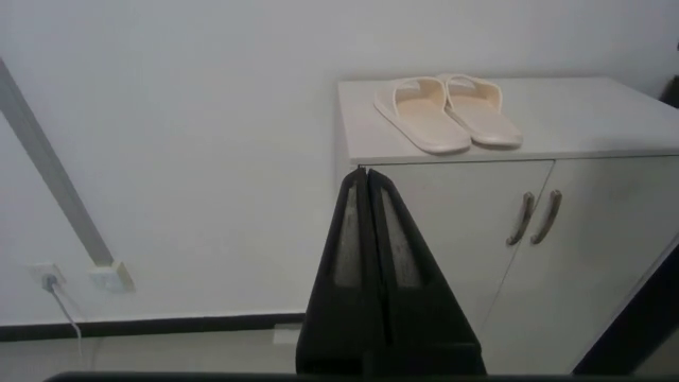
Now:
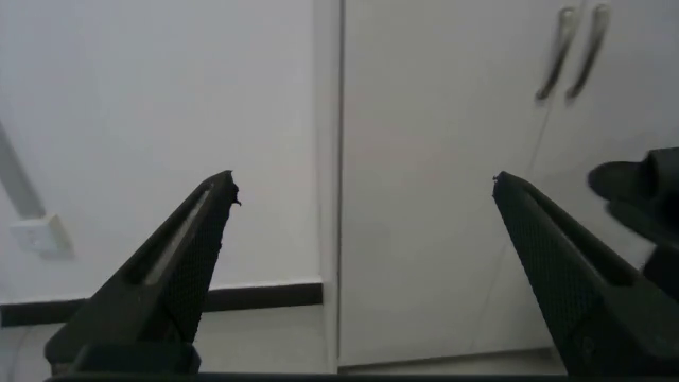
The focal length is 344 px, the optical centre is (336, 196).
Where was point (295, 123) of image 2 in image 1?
[316, 200]
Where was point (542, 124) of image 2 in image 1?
[510, 258]
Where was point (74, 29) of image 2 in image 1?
[137, 136]
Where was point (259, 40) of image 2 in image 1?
[287, 140]
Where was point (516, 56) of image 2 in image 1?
[490, 222]
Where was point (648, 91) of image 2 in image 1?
[597, 236]
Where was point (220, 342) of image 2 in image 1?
[251, 356]
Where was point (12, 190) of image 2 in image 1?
[89, 248]
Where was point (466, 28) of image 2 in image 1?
[451, 209]
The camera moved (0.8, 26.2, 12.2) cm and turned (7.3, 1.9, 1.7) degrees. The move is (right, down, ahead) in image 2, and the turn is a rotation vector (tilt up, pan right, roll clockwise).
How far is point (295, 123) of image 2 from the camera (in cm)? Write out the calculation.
Same point in image 1: (316, 200)
Lens distortion: small
Corrected for the turn = (316, 200) rotated by (-7.3, -1.9, -1.7) degrees = (305, 245)
Disparity in y = 245 - 123 = 122 px
Pixels from centre = 245 - 196 = 49 px
Depth = (focal length * move down - pixels from centre * move ahead) / disparity = (344 * 26.2 - 49 * 12.2) / 122 = (9012.8 - 597.8) / 122 = 8415 / 122 = 69.0 cm
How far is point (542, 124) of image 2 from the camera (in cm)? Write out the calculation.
Same point in image 1: (510, 258)
Lens distortion: small
Corrected for the turn = (510, 258) rotated by (-7.3, -1.9, -1.7) degrees = (503, 298)
Disparity in y = 298 - 124 = 174 px
Pixels from centre = 298 - 196 = 102 px
Depth = (focal length * move down - pixels from centre * move ahead) / disparity = (344 * 26.2 - 102 * 12.2) / 174 = (9012.8 - 1244.4) / 174 = 7768.4 / 174 = 44.6 cm
